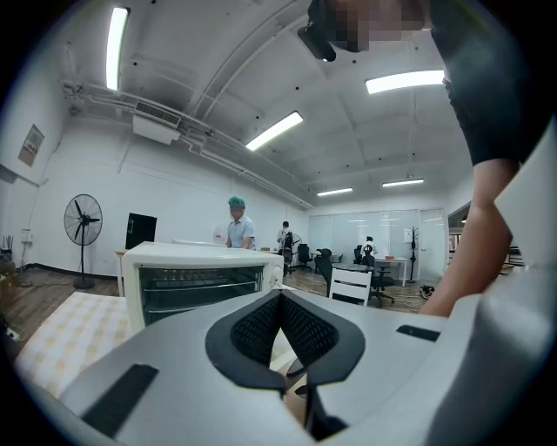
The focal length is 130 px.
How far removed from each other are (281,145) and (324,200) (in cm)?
313.9

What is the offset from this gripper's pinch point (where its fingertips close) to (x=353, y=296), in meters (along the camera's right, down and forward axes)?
(0.661, 0.589, 0.871)

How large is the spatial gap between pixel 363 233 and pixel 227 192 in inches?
183.39

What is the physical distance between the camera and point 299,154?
11.692 ft

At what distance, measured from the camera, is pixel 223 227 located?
3.17 meters

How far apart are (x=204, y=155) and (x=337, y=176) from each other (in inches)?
164.47

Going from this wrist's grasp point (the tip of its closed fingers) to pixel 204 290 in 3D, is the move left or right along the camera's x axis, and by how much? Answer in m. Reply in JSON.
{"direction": "left", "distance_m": 0.189}

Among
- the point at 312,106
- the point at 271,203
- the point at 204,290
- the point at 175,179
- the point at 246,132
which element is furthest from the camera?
the point at 271,203

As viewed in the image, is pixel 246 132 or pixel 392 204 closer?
pixel 246 132

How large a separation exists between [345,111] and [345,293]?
311.4 centimetres

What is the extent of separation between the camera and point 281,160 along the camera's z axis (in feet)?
12.89

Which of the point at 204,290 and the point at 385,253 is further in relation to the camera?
the point at 385,253

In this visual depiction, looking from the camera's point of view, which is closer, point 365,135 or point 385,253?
point 365,135

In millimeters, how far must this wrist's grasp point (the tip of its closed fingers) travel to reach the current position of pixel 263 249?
3855

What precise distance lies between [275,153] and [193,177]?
2.33 meters

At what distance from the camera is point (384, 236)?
3785 millimetres

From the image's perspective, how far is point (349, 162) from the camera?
11.716 feet

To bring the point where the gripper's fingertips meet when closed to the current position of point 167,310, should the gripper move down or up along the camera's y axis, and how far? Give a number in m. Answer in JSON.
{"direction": "down", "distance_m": 0.137}

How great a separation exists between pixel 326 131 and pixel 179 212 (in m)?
3.80

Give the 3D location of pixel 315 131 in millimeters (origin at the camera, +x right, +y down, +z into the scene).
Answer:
(884, -2177, 2669)

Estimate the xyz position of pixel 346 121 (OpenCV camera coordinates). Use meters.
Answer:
(1.478, -2.208, 2.209)

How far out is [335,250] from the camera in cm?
474.3

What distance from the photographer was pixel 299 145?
3205mm

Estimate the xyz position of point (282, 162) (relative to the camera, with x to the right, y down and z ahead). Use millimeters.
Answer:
(141, -1986, 3995)

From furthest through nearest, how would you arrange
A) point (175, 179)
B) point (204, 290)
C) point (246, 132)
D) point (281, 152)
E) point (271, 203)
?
1. point (271, 203)
2. point (281, 152)
3. point (246, 132)
4. point (175, 179)
5. point (204, 290)

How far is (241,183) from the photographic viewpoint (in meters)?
3.61

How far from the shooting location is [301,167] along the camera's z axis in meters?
4.22
